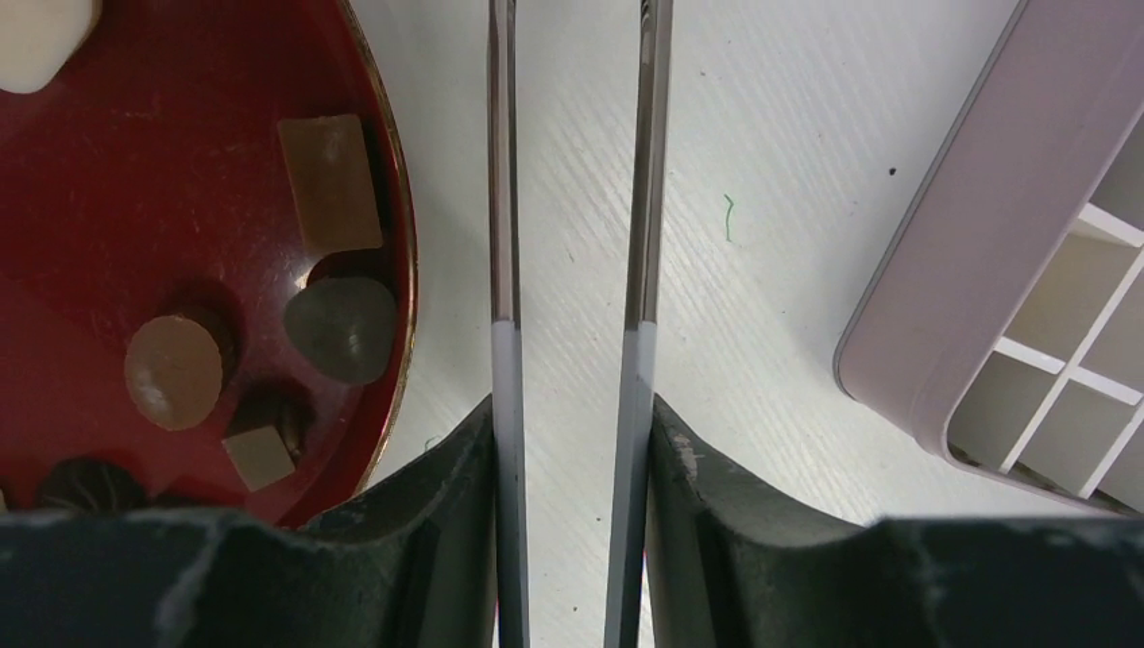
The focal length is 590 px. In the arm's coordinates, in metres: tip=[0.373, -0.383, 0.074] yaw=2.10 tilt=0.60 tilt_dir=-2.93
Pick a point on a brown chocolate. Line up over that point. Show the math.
Brown chocolate: pixel (323, 142)
Where the gripper would land: (539, 328)
Error right in the picture ~ -0.058 m
Error up in the picture ~ 0.063 m
Picture right, in the arm's axes = (cos(yaw), sin(yaw)) = (cos(2.10), sin(2.10)) = (-0.505, 0.863)
Picture up, in the arm's axes = (-sin(yaw), cos(yaw)) = (-0.863, -0.505)
Move = error right * picture right + error up * picture up = -0.058 * (-0.505, 0.863) + 0.063 * (-0.863, -0.505) = (-0.025, -0.082) m
Target = tip + move = (0.373, -0.383) + (-0.025, -0.082) = (0.348, -0.465) m
Length of the move = sqrt((-0.025)**2 + (-0.082)**2) = 0.086 m
Lined up to begin with (within 0.02 m)? 0.086 >= 0.02, so no
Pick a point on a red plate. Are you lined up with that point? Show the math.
Red plate: pixel (149, 203)
Where the gripper would land: (539, 328)
Error right in the picture ~ -0.110 m
Error up in the picture ~ 0.047 m
Picture right, in the arm's axes = (cos(yaw), sin(yaw)) = (cos(2.10), sin(2.10)) = (-0.505, 0.863)
Picture up, in the arm's axes = (-sin(yaw), cos(yaw)) = (-0.863, -0.505)
Move = error right * picture right + error up * picture up = -0.110 * (-0.505, 0.863) + 0.047 * (-0.863, -0.505) = (0.015, -0.119) m
Target = tip + move = (0.373, -0.383) + (0.015, -0.119) = (0.388, -0.502) m
Length of the move = sqrt(0.015**2 + (-0.119)**2) = 0.120 m
Lined up (within 0.02 m)? 0.120 >= 0.02, so no
